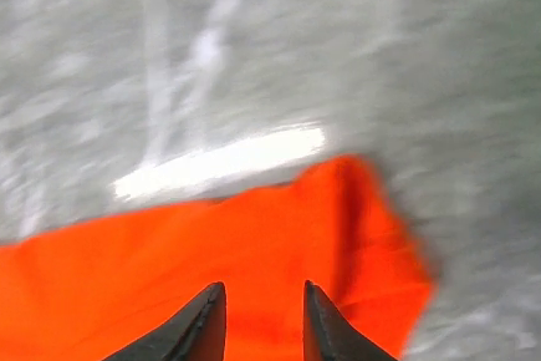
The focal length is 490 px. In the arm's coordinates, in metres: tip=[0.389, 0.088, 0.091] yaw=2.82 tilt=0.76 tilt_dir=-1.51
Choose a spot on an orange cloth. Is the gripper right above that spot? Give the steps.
Orange cloth: pixel (122, 276)
Where the gripper would land: (321, 251)
Error right in the image ≈ -0.106 m
Error up in the image ≈ -0.021 m
Image right, in the arm's axes = (cos(yaw), sin(yaw)) = (cos(2.82), sin(2.82)) = (-0.949, 0.316)
Image up, in the arm's axes = (-sin(yaw), cos(yaw)) = (-0.316, -0.949)
Move = error right × image right + error up × image up = -0.106 × (-0.949, 0.316) + (-0.021) × (-0.316, -0.949) = (0.107, -0.014) m
Target = tip + move = (0.389, 0.088) + (0.107, -0.014) = (0.496, 0.074) m
Distance to move = √(0.107² + (-0.014)²) = 0.108 m
Lined up (within 0.02 m)? 0.108 ≥ 0.02, so no
